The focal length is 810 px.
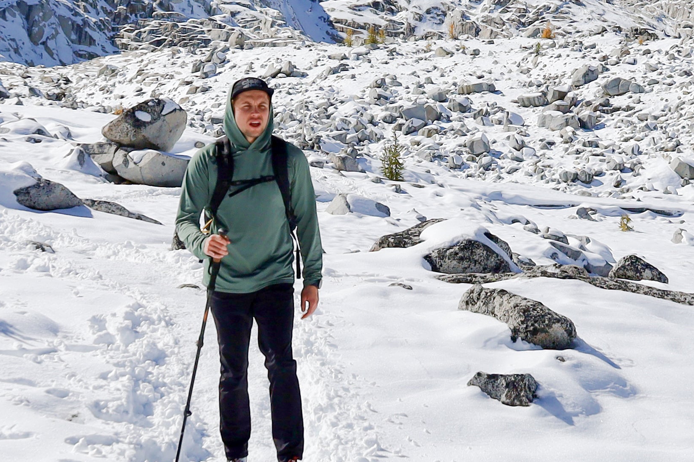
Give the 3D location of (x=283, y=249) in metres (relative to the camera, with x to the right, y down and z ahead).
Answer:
(-0.38, 0.10, 5.10)

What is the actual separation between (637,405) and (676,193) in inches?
770

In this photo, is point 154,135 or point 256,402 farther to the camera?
point 154,135

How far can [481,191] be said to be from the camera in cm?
2231

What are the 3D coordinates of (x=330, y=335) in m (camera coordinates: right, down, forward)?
(-0.14, 0.97, 7.86)

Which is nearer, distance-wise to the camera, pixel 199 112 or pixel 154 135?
pixel 154 135

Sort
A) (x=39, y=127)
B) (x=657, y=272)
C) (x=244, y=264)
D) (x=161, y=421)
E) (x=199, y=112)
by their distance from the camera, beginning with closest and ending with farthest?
(x=244, y=264) → (x=161, y=421) → (x=657, y=272) → (x=39, y=127) → (x=199, y=112)

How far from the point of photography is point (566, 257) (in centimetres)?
1349

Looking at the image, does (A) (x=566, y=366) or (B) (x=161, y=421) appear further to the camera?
(A) (x=566, y=366)

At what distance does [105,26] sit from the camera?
7278 cm

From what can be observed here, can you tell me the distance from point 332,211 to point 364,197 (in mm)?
1415

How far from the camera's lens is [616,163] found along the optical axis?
1033 inches

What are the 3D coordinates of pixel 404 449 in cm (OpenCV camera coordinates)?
(40, 146, 569)

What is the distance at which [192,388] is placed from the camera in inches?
198

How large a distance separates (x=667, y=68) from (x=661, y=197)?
10.8 metres

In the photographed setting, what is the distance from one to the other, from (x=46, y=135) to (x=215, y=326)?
1756cm

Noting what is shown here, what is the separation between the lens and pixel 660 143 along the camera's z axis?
2722 centimetres

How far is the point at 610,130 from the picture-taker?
1140 inches

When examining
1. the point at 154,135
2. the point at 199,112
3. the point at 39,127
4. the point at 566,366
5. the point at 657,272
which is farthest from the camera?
the point at 199,112

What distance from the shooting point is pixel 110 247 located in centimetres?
1129

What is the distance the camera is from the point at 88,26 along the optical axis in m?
71.9

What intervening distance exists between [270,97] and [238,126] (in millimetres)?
275

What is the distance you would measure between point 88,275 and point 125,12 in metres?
70.7
